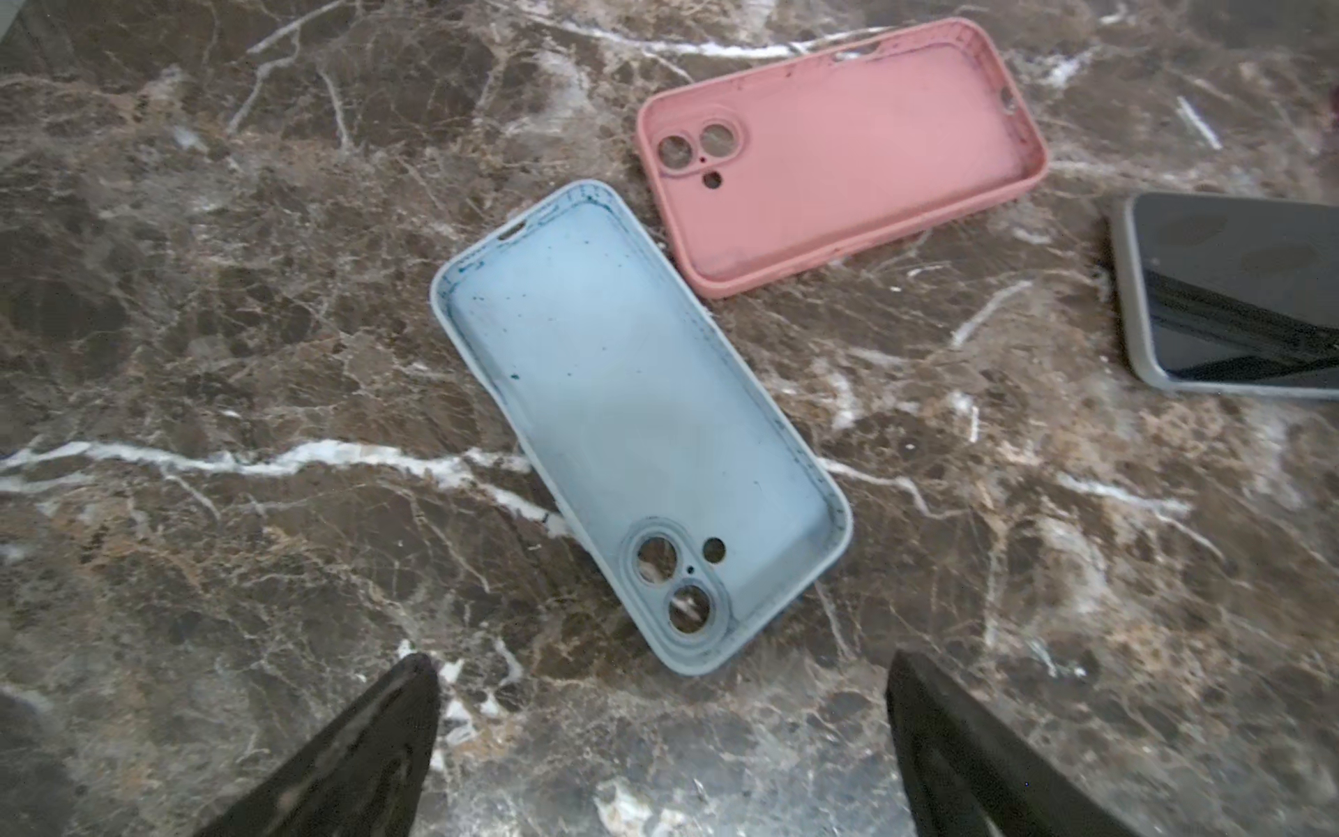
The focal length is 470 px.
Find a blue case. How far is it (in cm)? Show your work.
Location: (662, 446)
Edge pixels: (549, 487), (740, 358)
Span in the image = sqrt((740 - 549)^2 + (487 - 358)^2) = 230 px
Real span ≈ 7.6 cm
Distance = focal length * real span / span in the image = 470 * 7.6 / 230 = 15.5 cm
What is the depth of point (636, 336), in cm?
16.5
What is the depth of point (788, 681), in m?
0.148
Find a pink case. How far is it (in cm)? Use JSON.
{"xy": [886, 132], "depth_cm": 18.5}
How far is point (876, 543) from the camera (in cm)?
15.7
